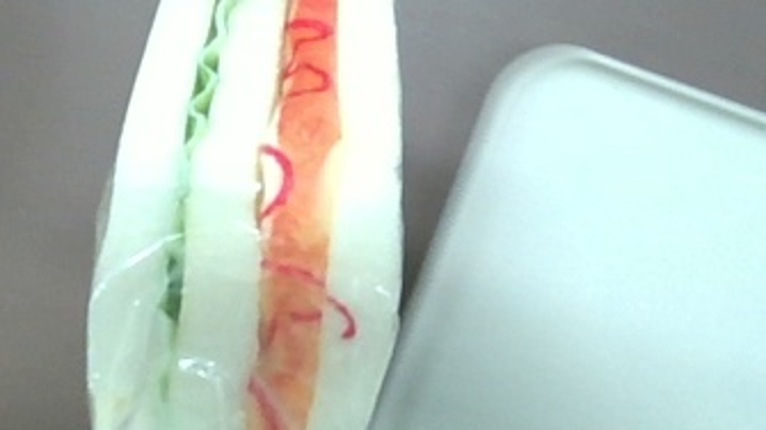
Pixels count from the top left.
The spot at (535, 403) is 0.0 cm above the tabletop.
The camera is 40.7 cm above the tabletop.
